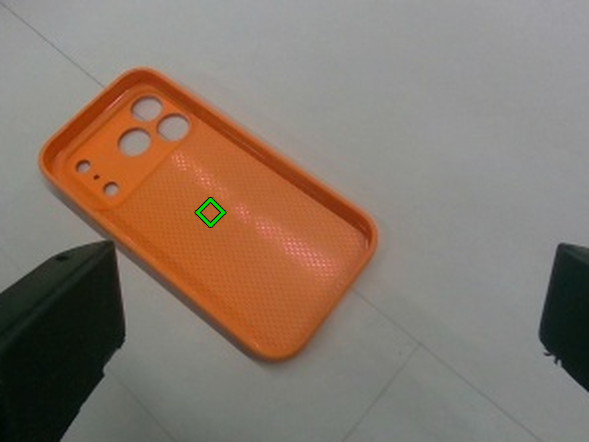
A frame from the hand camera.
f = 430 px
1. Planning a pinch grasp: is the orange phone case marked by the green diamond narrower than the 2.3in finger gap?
No
